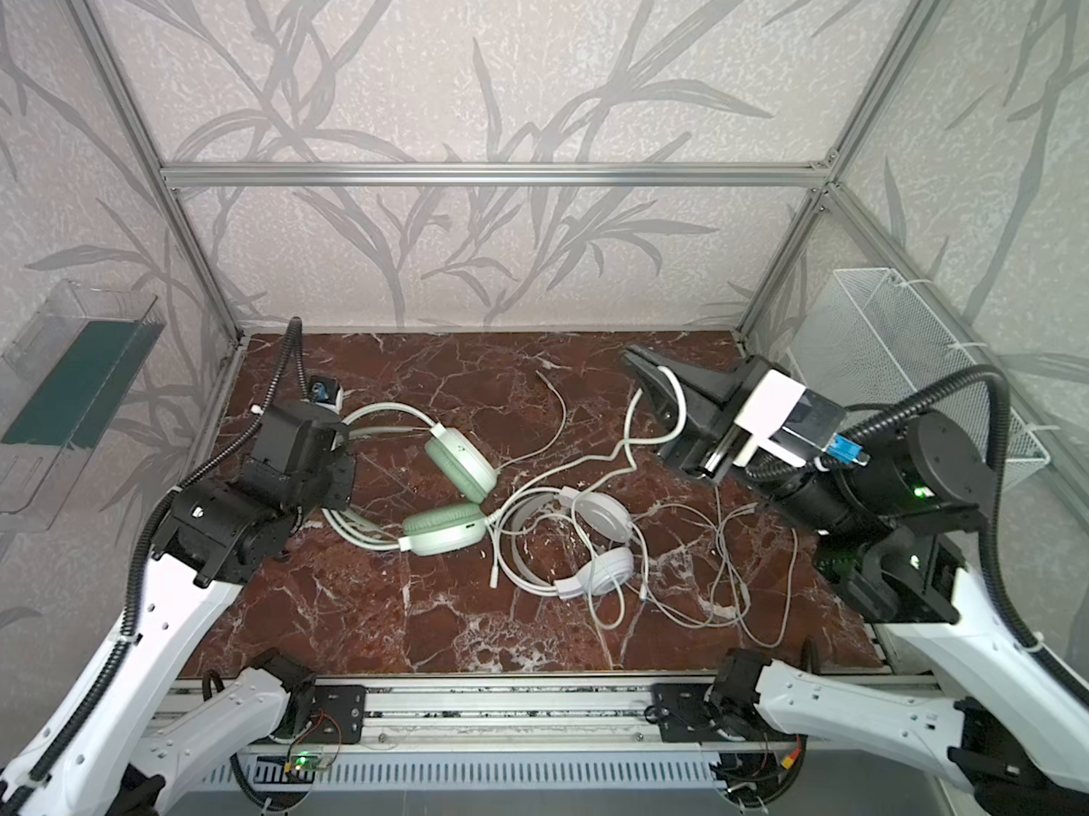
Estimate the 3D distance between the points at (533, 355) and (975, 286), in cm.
71.9
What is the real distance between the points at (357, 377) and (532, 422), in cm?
38.7
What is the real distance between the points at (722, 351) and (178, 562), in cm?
115.0
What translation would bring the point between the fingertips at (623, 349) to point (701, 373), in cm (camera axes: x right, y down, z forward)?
4.9, 1.9, -2.3
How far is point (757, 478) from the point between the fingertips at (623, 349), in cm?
13.5
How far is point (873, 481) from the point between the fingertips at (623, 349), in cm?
17.9
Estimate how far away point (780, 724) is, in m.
0.620
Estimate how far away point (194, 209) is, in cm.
103.0
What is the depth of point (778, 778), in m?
0.711
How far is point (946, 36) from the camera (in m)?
0.759
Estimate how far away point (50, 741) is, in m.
0.377
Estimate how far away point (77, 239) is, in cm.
79.1
